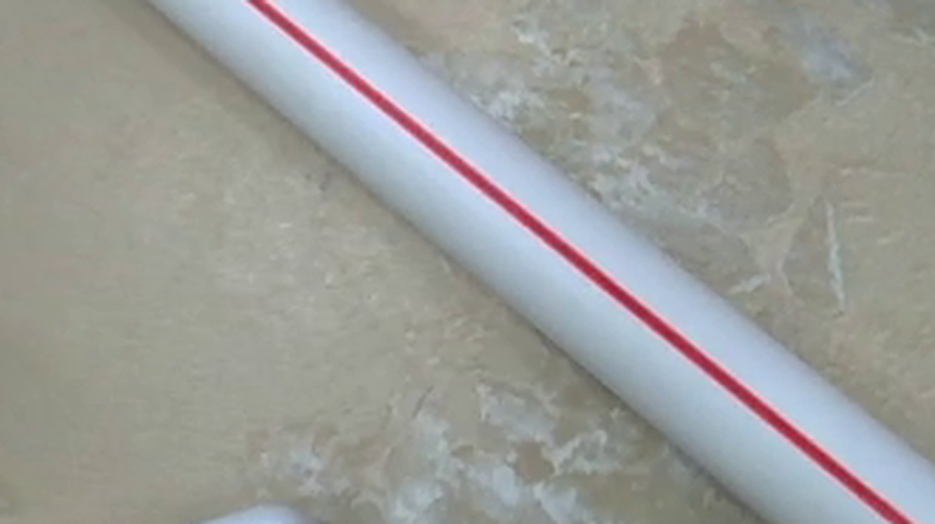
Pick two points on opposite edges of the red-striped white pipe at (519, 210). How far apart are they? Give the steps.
Real size ≈ 2.3 cm
Edge pixels: (473, 270), (553, 168)
Size in the image = √((553 - 473)² + (270 - 168)²) = 130 px
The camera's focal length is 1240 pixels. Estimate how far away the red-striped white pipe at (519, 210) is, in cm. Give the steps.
Depth = focal length × real size / size in the image = 1240 × 2.3 / 130 = 21.9 cm
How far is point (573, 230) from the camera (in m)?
0.214
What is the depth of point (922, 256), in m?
0.225
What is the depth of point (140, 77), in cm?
26.9
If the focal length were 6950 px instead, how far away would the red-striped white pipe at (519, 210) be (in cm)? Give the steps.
Depth = focal length × real size / size in the image = 6950 × 2.3 / 130 = 123.0 cm
